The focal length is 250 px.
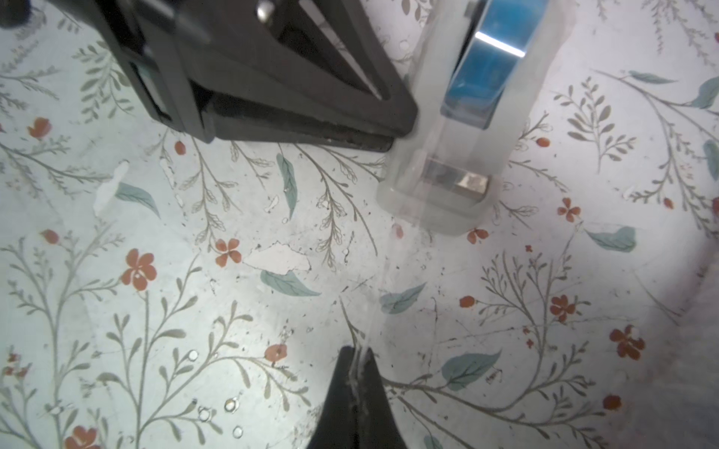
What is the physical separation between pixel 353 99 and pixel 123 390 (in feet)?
0.549

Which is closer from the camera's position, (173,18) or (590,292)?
(173,18)

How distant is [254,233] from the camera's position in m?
0.135

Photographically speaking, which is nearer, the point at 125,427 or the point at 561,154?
the point at 125,427

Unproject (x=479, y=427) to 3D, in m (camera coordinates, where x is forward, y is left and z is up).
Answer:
(0.122, -0.060, -0.095)

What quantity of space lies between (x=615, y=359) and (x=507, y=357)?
0.183 feet

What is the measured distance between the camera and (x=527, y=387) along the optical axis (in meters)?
0.126

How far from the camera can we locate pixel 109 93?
0.146 meters

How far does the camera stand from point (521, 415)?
0.124 metres

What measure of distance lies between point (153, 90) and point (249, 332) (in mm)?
109

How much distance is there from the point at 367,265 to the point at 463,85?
88 mm

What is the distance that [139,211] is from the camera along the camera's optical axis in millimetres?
136

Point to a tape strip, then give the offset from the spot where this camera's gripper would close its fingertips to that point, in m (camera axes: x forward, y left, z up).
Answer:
[381, 288], offset (0.037, -0.013, 0.017)

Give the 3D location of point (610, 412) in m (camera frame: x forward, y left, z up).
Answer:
(0.124, -0.126, -0.089)

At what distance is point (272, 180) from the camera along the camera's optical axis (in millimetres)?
140

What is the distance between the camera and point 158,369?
4.89 inches

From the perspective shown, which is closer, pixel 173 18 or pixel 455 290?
pixel 173 18

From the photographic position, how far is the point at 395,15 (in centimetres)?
15.8
